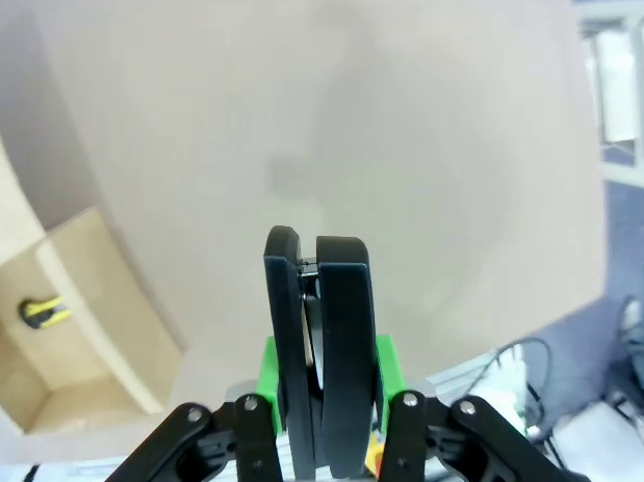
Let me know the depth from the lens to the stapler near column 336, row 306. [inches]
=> approx. 4.8 inches
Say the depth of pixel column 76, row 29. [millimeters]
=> approx. 241 millimeters
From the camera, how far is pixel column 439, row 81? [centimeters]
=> approx. 29.0 centimeters
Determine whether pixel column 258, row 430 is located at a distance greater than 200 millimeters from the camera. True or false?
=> false
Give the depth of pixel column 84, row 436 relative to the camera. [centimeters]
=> approx. 41.6 centimeters
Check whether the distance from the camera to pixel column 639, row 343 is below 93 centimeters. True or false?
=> false
